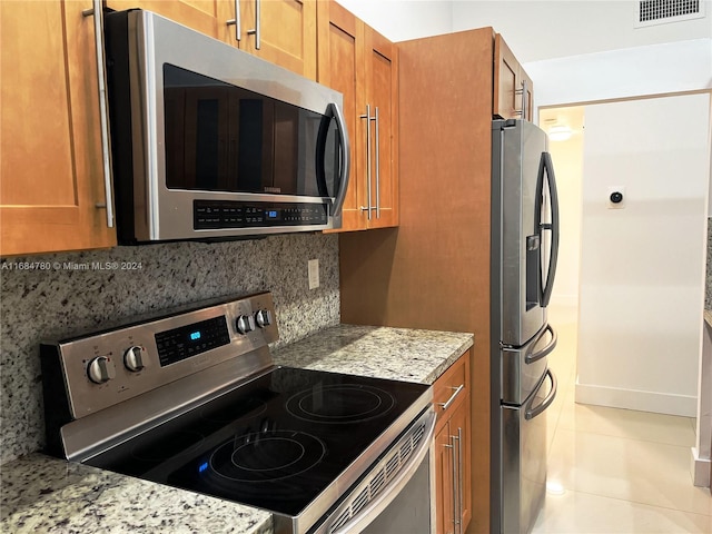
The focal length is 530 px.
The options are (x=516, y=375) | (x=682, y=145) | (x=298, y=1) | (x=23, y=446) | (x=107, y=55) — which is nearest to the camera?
(x=107, y=55)

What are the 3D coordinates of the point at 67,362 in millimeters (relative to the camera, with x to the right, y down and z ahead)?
(-605, 199, 1120)

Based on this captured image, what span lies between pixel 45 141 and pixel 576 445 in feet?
10.8

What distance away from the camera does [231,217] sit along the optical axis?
45.9 inches

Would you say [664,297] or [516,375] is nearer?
[516,375]

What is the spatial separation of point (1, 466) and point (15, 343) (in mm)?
247

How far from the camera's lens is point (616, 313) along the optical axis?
148 inches

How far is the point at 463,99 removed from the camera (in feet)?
6.84

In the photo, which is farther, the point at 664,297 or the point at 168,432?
the point at 664,297

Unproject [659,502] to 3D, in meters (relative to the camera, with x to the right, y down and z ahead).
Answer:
(1.49, 1.16, 2.63)

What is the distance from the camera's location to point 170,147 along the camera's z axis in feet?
3.32

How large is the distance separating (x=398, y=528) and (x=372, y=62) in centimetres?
154

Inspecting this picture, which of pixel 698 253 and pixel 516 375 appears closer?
pixel 516 375

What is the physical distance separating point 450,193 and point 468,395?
0.83 metres

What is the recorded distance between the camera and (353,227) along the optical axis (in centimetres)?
187

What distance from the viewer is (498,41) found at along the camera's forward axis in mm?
2059

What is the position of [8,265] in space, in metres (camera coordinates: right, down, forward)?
(-0.72, 0.00, 1.10)

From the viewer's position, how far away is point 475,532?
2.23 metres

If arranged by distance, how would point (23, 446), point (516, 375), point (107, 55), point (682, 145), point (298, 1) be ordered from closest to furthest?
point (107, 55) → point (23, 446) → point (298, 1) → point (516, 375) → point (682, 145)

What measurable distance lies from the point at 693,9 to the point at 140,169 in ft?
9.93

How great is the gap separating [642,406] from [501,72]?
2.80 meters

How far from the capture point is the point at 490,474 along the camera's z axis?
7.18ft

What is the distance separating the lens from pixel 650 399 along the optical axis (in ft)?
12.3
